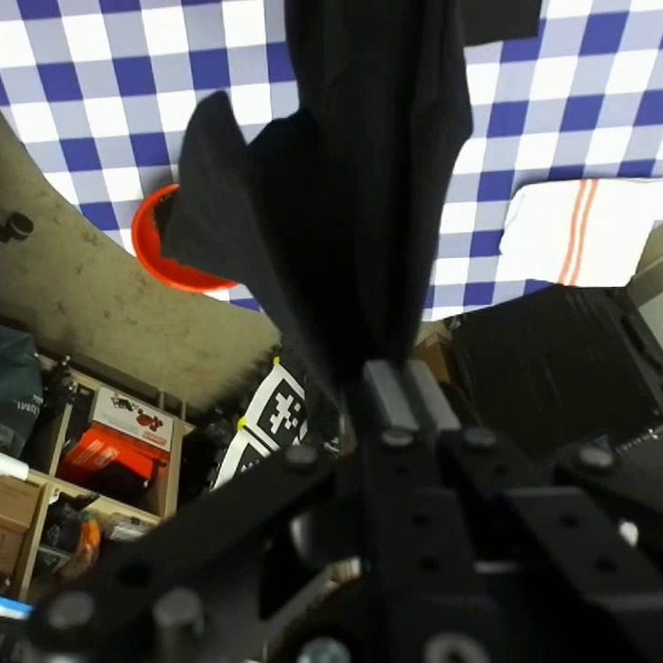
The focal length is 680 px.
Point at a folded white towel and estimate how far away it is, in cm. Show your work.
Location: (577, 229)
Edge pixels: (503, 232), (651, 232)
Size in the image = 651 - 503 = 148 px
Physical size: about 19.4 cm
Depth = focal length * physical size / size in the image = 680 * 19.4 / 148 = 89.1 cm
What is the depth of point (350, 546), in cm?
12.6
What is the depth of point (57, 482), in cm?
201.2
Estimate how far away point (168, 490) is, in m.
2.183
